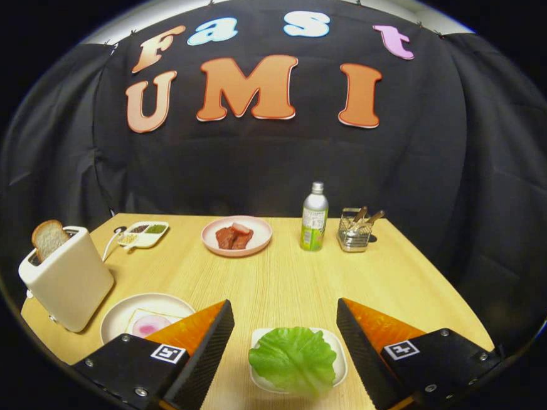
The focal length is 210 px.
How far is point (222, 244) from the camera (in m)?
0.509
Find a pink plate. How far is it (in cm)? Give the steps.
Position in the image: (263, 232)
Endpoints: (201, 236), (271, 236)
Size in the image = 271 - 201 = 70 px
Physical size: about 20.8 cm
Depth = focal length * physical size / size in the image = 210 * 20.8 / 70 = 62.4 cm
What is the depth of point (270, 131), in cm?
67.7
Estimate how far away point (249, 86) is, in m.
0.578
